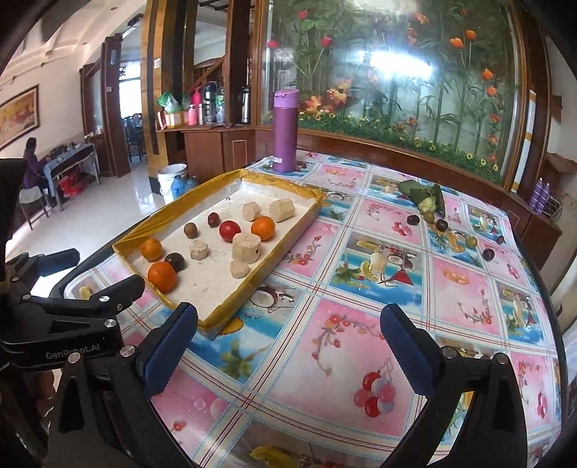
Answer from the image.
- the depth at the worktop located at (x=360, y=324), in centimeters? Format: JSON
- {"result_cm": 21.3}
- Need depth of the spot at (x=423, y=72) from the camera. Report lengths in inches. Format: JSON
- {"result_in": 32.8}
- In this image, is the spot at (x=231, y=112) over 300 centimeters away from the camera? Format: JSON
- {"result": false}
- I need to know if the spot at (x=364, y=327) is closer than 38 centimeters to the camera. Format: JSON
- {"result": true}
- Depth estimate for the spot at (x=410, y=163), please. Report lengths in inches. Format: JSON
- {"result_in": 43.7}
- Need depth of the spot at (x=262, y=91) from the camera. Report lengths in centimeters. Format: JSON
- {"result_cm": 128.7}
